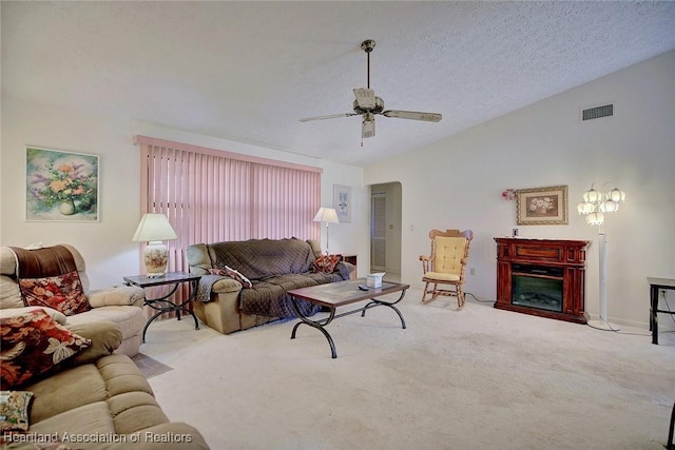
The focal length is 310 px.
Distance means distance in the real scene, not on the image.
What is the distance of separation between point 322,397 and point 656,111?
4.69 metres

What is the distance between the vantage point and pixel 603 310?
368 cm

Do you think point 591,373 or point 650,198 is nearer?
point 591,373

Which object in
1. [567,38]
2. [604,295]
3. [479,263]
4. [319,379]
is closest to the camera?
[319,379]

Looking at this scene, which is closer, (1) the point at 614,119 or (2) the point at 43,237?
(2) the point at 43,237

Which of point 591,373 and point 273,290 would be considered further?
point 273,290

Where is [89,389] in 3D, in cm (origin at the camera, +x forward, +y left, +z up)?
(137, 108, -72)

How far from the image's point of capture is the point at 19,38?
229cm

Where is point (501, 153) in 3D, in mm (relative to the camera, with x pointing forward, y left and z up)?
(4801, -2507, 1096)

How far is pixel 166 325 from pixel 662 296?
5607mm

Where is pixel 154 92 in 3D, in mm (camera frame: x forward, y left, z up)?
(3152, 1837, 1334)

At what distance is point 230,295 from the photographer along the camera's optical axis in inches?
130

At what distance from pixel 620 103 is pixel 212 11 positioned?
4.59 metres

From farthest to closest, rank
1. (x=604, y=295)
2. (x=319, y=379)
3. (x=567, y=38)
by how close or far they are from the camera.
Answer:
1. (x=604, y=295)
2. (x=567, y=38)
3. (x=319, y=379)

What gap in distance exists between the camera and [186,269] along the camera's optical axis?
4082 millimetres

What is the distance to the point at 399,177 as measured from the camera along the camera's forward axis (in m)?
6.10

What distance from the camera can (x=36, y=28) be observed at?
7.35 ft

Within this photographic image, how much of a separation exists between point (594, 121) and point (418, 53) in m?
2.66

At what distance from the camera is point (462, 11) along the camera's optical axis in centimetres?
260

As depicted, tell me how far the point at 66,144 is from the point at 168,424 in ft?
11.3

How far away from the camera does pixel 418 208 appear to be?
19.2 feet

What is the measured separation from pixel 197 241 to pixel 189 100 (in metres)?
1.77

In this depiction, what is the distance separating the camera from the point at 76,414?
1.20 m
